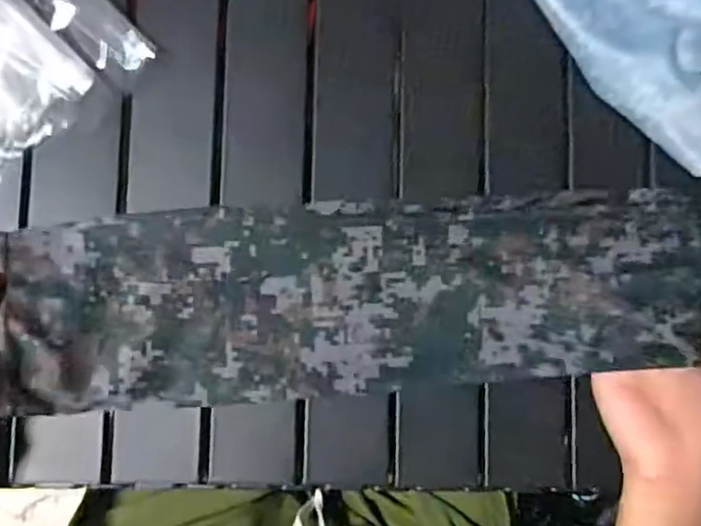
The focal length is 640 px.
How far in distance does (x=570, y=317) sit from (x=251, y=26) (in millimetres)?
282

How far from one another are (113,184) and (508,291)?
26.2cm

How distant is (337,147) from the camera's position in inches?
16.61

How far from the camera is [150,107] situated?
413mm

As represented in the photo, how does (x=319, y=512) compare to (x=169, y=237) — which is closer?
(x=169, y=237)

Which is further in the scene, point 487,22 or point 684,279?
point 487,22

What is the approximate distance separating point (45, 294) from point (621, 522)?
365 millimetres

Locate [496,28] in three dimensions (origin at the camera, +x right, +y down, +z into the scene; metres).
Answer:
(0.102, -0.163, 0.458)

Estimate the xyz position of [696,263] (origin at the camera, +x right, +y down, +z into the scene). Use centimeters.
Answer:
(22.3, 0.2, 41.5)

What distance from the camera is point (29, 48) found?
40.7 centimetres

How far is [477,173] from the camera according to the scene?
43.1 cm

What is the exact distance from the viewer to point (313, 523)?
1.425 ft

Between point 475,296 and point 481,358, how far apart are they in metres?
0.04

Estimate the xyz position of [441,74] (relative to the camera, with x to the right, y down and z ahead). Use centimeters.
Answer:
(6.2, -12.6, 44.1)

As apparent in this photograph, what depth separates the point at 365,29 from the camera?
44.3 cm

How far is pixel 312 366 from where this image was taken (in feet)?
1.29

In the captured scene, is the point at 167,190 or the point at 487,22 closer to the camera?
the point at 167,190

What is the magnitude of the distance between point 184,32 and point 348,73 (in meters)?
0.11

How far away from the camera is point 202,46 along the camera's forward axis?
0.42 metres

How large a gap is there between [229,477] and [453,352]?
161mm

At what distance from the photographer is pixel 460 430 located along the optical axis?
0.40 meters
